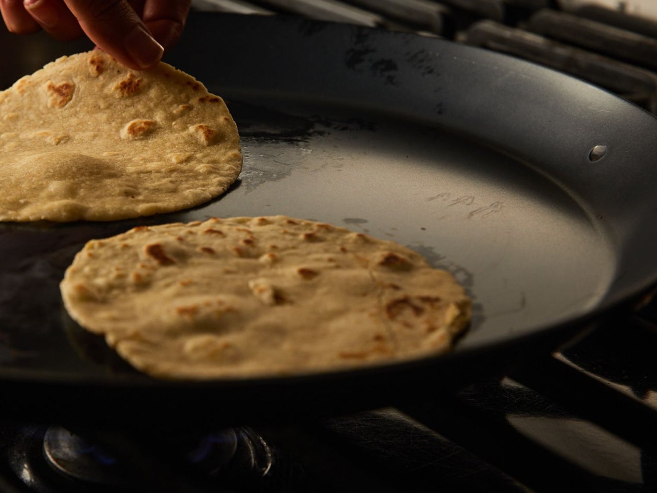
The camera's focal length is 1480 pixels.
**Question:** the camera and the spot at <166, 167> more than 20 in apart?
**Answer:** Yes.

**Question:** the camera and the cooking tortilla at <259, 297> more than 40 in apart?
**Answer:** No.

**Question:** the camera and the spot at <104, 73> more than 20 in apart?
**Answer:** Yes.

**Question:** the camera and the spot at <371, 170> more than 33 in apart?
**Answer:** No.

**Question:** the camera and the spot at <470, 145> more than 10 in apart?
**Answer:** Yes.

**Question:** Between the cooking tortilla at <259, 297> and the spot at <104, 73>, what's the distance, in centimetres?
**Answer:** Roughly 23 cm.

